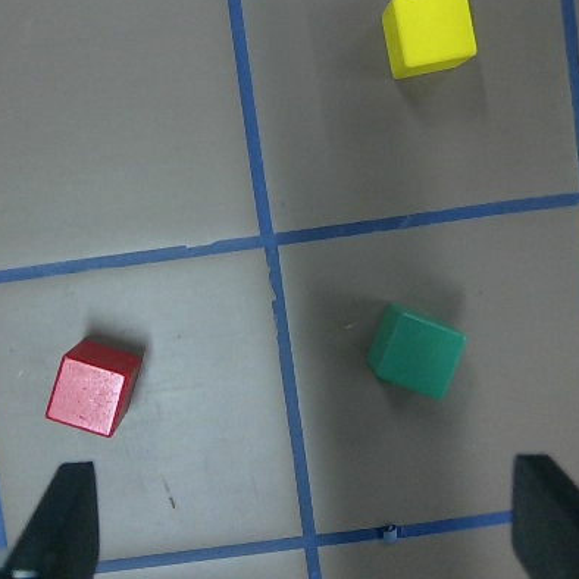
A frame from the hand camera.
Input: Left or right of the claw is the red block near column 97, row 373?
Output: Left.
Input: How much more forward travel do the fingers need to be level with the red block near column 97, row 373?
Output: 307 millimetres.
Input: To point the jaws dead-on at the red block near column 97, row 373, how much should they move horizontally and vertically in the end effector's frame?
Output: 118 millimetres left, 79 millimetres down.
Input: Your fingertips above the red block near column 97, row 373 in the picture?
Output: No.
